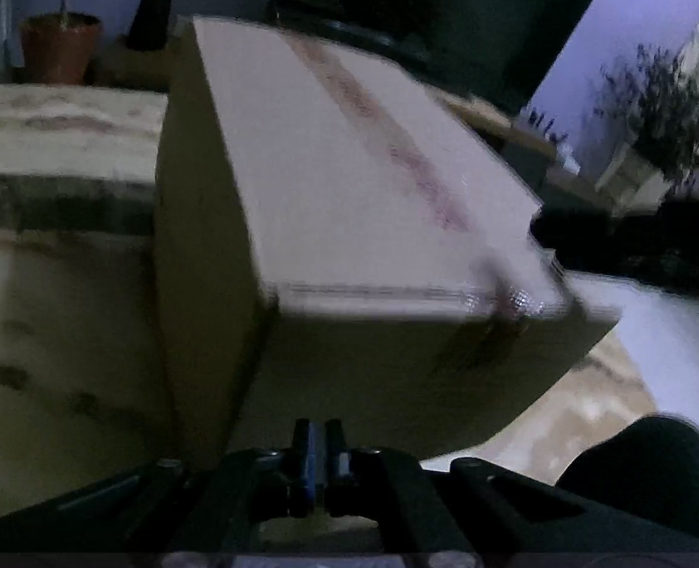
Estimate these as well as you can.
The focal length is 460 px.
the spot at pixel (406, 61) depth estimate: 150 centimeters
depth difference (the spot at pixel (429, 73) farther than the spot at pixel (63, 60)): 58 centimeters
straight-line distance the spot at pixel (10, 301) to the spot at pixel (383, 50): 146 centimeters
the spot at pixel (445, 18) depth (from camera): 138 centimeters
